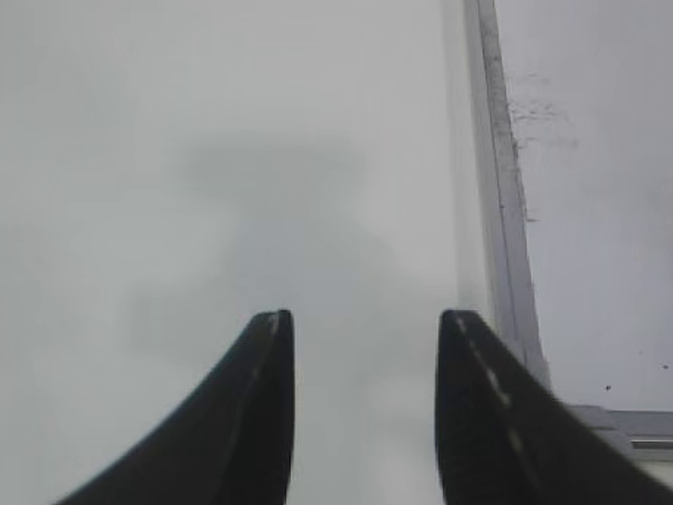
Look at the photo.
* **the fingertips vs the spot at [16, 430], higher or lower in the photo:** higher
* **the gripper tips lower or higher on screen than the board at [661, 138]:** lower
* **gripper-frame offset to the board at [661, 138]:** 16.3 centimetres right, then 5.1 centimetres down, then 27.3 centimetres forward
